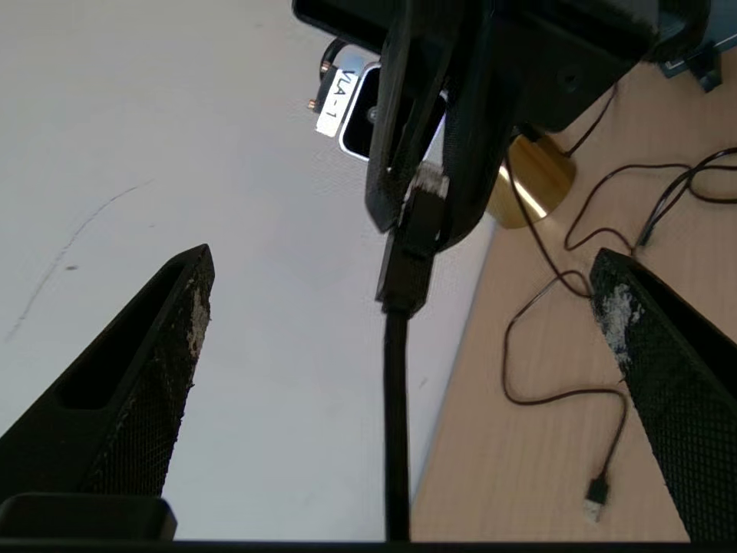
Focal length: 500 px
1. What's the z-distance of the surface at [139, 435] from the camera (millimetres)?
Around 89 mm.
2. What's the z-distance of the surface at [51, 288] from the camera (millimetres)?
Around 363 mm.
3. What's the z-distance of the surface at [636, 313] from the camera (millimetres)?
Around 112 mm.
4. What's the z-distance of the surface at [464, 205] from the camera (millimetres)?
Around 143 mm.
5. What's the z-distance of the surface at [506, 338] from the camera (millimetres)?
Around 534 mm.
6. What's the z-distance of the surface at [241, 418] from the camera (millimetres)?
Around 419 mm.
